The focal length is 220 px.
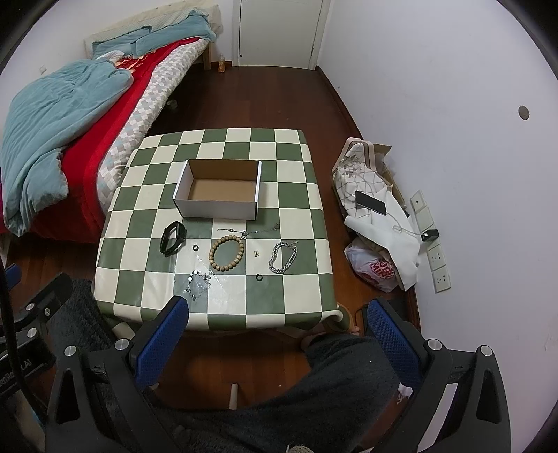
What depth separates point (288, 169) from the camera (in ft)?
1.871

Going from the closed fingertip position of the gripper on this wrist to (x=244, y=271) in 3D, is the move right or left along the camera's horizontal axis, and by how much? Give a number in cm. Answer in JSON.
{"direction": "left", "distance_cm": 7.0}

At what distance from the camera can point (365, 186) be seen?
908 mm

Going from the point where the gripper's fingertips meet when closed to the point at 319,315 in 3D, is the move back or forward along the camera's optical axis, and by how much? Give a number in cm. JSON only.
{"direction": "forward", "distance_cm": 28.6}

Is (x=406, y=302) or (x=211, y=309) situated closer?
(x=211, y=309)

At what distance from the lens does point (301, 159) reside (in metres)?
0.594

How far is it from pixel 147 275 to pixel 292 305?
31.9 centimetres

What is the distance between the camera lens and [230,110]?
138.6 cm

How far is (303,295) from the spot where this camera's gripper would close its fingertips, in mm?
315

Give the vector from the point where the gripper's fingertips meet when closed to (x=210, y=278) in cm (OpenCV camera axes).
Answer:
(-13.9, 4.9, 29.4)

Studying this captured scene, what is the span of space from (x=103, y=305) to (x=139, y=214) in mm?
250

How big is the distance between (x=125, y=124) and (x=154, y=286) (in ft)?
2.182

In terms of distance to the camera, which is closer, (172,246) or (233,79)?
(172,246)

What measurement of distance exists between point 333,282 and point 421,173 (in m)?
0.718

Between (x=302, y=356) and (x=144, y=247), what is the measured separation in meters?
0.694

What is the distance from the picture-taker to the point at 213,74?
1.709 meters

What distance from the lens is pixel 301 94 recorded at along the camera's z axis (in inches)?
63.02

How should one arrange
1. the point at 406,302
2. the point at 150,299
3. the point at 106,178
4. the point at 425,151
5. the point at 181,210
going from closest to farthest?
1. the point at 150,299
2. the point at 181,210
3. the point at 106,178
4. the point at 425,151
5. the point at 406,302

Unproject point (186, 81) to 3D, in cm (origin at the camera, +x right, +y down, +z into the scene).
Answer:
(-92.3, -157.6, 161.2)

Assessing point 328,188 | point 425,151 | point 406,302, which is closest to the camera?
point 425,151

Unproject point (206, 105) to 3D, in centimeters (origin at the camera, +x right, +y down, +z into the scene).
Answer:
(-56.4, -104.1, 140.6)

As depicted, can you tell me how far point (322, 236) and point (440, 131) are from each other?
2.333ft

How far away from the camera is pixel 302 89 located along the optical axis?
1649 mm

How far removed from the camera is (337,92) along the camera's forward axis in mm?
1547

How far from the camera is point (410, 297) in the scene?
0.854 metres

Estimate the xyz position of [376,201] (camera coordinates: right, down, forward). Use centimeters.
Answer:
(43.4, -15.7, 87.2)

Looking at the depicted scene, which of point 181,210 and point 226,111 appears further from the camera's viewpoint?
point 226,111
